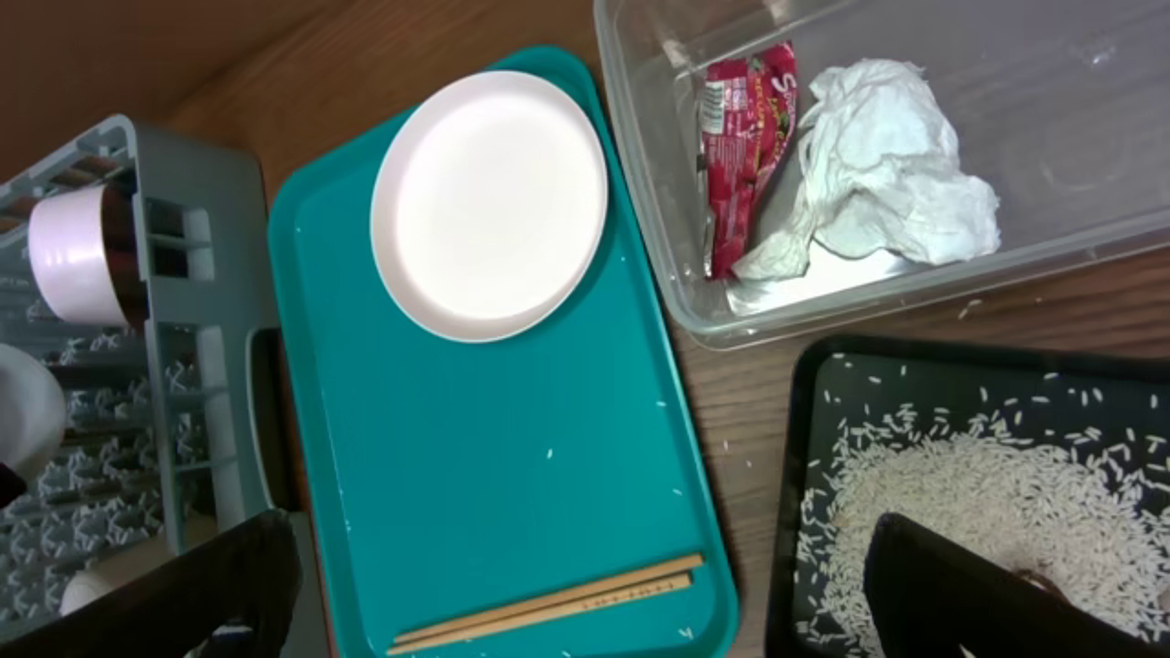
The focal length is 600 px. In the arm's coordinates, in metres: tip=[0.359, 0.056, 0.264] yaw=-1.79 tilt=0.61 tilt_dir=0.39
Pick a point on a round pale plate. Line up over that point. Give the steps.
Round pale plate: at (489, 189)
Spot straight below the gripper: (756, 412)
Offset right in the image ≈ -0.180 m
Offset up in the image ≈ 0.151 m
Image right, in the arm's axes = (cos(yaw), sin(yaw)) = (cos(-1.79), sin(-1.79)) = (-0.217, -0.976)
Image up, in the arm's axes = (-sin(yaw), cos(yaw)) = (0.976, -0.217)
Move = offset right * image right + offset up * image up = -0.180 * (-0.217, -0.976) + 0.151 * (0.976, -0.217) = (0.186, 0.143) m
Target = tip + move = (0.359, 0.056) + (0.186, 0.143) = (0.545, 0.199) m
Length of the move = sqrt(0.186^2 + 0.143^2) = 0.235 m
Lined up before the move (within 0.02 m)? 0.235 >= 0.02, so no
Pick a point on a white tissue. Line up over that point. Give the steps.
White tissue: at (887, 198)
Spot straight below the gripper: (756, 412)
Offset right in the image ≈ 0.069 m
Offset up in the image ≈ 0.112 m
Image right, in the arm's axes = (cos(yaw), sin(yaw)) = (cos(-1.79), sin(-1.79)) = (-0.217, -0.976)
Image up, in the arm's axes = (-sin(yaw), cos(yaw)) = (0.976, -0.217)
Move = offset right * image right + offset up * image up = 0.069 * (-0.217, -0.976) + 0.112 * (0.976, -0.217) = (0.094, -0.092) m
Target = tip + move = (0.359, 0.056) + (0.094, -0.092) = (0.453, -0.036) m
Length of the move = sqrt(0.094^2 + (-0.092)^2) = 0.132 m
Lined up before the move (within 0.02 m)? 0.132 >= 0.02, so no
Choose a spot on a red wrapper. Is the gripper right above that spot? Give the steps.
Red wrapper: at (750, 90)
Spot straight below the gripper: (756, 412)
Offset right in the image ≈ 0.002 m
Offset up in the image ≈ 0.185 m
Image right, in the arm's axes = (cos(yaw), sin(yaw)) = (cos(-1.79), sin(-1.79)) = (-0.217, -0.976)
Image up, in the arm's axes = (-sin(yaw), cos(yaw)) = (0.976, -0.217)
Move = offset right * image right + offset up * image up = 0.002 * (-0.217, -0.976) + 0.185 * (0.976, -0.217) = (0.180, -0.042) m
Target = tip + move = (0.359, 0.056) + (0.180, -0.042) = (0.539, 0.014) m
Length of the move = sqrt(0.180^2 + (-0.042)^2) = 0.185 m
Lined up (within 0.02 m)? 0.185 >= 0.02, so no
